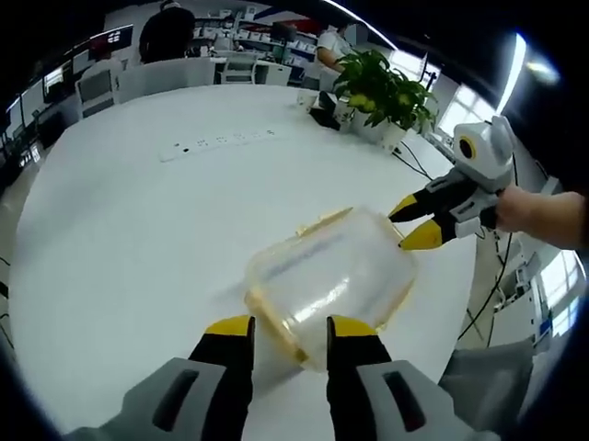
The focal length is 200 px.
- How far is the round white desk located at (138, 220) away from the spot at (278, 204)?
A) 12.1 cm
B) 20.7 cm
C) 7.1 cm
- B
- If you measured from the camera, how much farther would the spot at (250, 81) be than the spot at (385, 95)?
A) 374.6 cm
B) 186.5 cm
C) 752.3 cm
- B
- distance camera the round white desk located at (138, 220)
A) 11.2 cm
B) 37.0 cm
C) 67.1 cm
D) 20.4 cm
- D
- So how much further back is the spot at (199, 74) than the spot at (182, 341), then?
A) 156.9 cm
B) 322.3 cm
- A
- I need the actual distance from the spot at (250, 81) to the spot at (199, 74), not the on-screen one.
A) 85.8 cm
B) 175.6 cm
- A
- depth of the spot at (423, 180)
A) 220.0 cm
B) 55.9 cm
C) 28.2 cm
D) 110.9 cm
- B
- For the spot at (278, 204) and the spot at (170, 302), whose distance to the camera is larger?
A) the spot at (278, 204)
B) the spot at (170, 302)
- A
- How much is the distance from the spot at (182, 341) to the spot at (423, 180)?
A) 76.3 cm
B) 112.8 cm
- A
